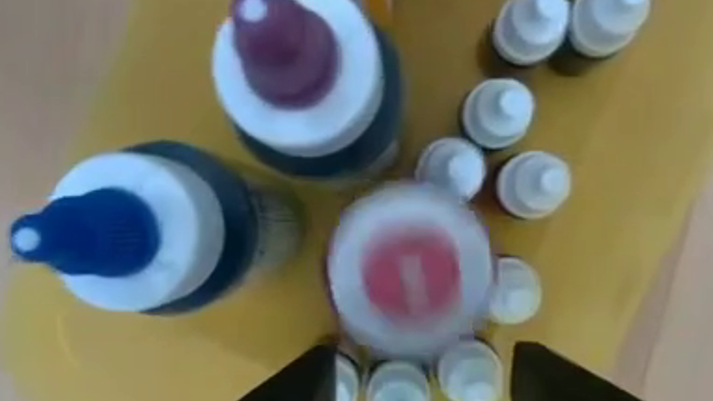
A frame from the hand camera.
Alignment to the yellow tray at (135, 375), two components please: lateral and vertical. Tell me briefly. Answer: Approximately 9.4 cm to the left and 5.2 cm down.
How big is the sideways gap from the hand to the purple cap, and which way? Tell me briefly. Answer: Approximately 2.3 cm to the left.
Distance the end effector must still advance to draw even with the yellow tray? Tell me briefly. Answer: 8.9 cm from the fingertips.
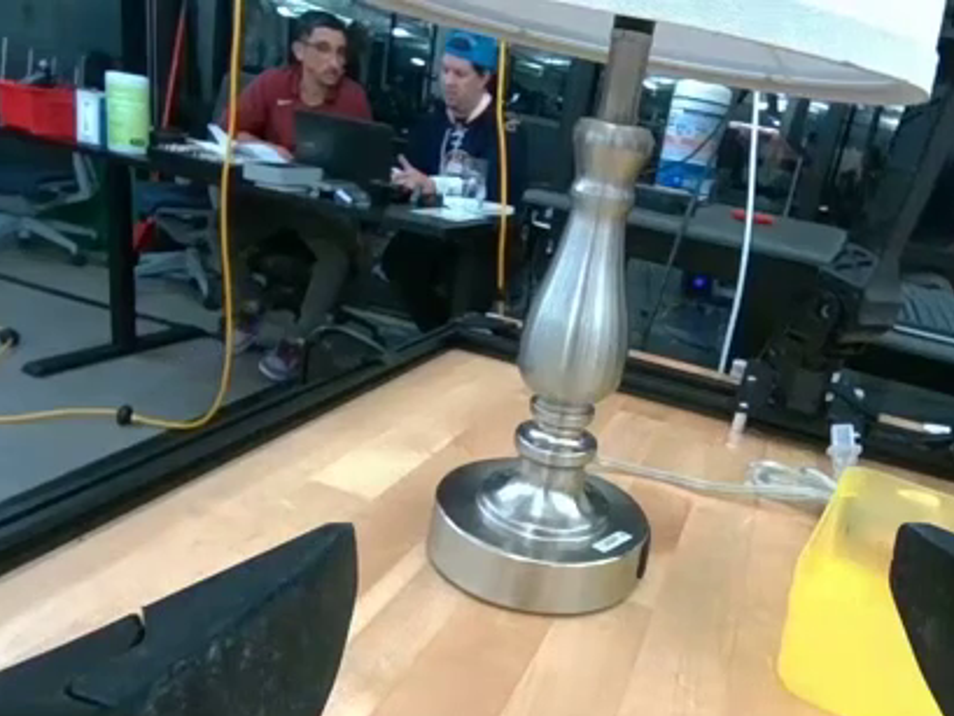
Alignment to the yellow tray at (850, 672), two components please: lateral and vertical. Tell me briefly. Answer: Approximately 12.7 cm to the right and 17.9 cm down.
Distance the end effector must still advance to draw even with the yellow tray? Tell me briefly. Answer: 20.4 cm from the fingertips.
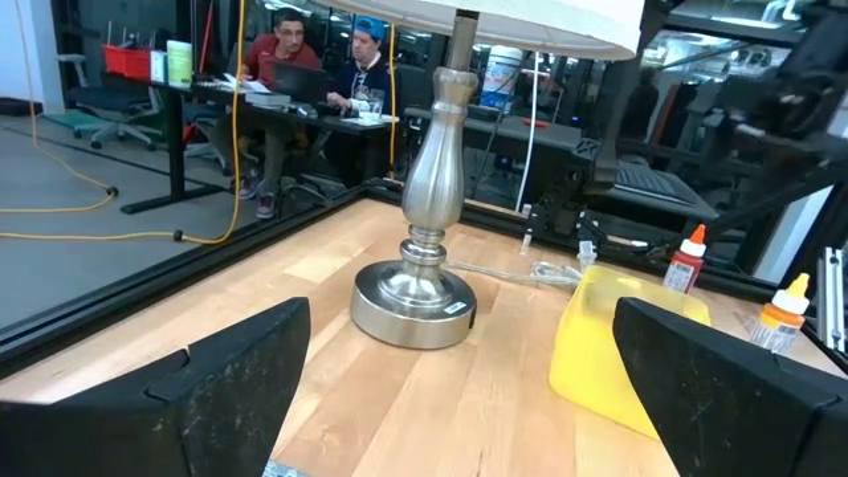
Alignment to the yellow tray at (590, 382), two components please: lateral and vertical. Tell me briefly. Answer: Approximately 12.7 cm to the right and 17.9 cm down.
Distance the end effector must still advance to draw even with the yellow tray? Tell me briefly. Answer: 20.4 cm from the fingertips.
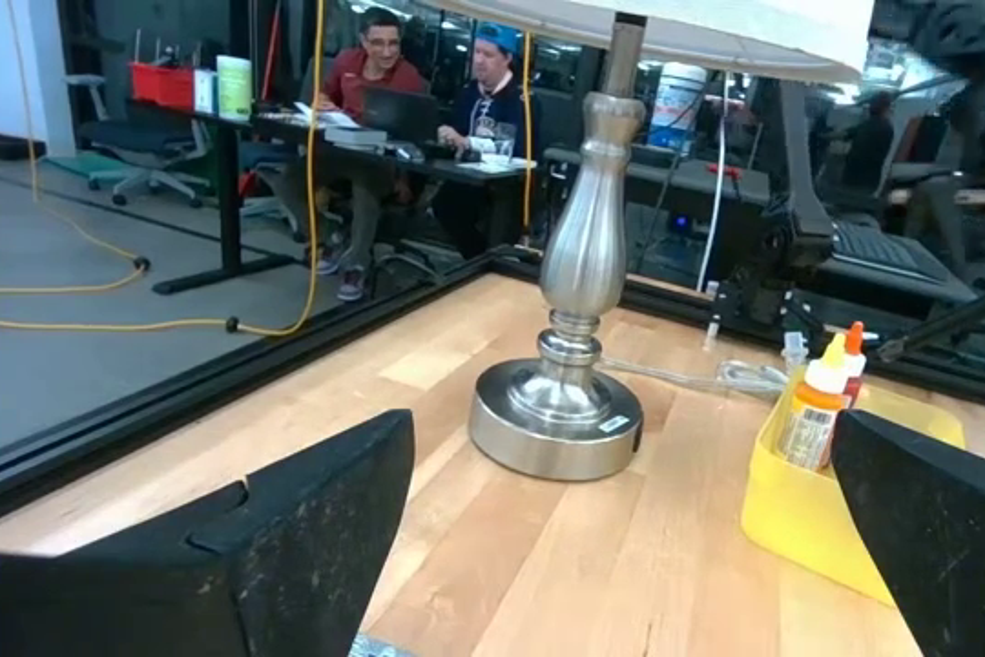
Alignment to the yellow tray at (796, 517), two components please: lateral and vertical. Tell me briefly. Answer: Approximately 12.4 cm to the right and 17.4 cm down.
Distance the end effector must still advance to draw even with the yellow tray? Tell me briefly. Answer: 20.6 cm from the fingertips.
